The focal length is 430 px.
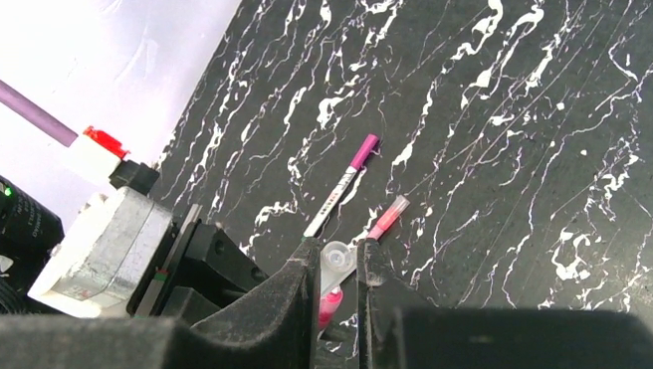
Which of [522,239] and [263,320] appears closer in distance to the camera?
[263,320]

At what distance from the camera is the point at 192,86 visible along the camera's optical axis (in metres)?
0.690

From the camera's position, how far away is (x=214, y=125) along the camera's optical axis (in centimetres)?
63.4

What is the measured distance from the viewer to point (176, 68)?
68.6 centimetres

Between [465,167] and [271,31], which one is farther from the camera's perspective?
[271,31]

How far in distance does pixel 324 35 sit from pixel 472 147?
26.1 cm

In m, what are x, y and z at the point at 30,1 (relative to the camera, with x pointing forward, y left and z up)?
(0.541, 0.348, 0.216)

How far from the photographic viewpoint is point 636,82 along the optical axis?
344mm

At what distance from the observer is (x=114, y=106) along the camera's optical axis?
25.71 inches

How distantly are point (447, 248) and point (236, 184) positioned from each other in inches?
11.80

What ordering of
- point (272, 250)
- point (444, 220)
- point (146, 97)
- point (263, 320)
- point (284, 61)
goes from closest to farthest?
1. point (263, 320)
2. point (444, 220)
3. point (272, 250)
4. point (284, 61)
5. point (146, 97)

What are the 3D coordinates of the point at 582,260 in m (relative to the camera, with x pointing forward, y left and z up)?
(0.332, -0.209, -0.061)

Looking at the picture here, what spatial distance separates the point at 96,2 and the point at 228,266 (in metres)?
0.508

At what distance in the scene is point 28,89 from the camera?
0.574m

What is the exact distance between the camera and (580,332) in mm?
31

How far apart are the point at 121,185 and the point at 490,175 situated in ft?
1.027

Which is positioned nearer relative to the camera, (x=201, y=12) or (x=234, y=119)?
(x=234, y=119)

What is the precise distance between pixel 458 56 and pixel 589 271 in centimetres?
24.6

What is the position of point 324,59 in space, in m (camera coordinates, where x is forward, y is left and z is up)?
(0.549, 0.002, 0.158)

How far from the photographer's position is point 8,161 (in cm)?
59.1

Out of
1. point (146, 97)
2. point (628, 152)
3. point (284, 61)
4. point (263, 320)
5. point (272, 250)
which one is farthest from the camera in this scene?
point (146, 97)

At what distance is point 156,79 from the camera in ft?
2.225

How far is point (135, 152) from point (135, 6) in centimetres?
21.2
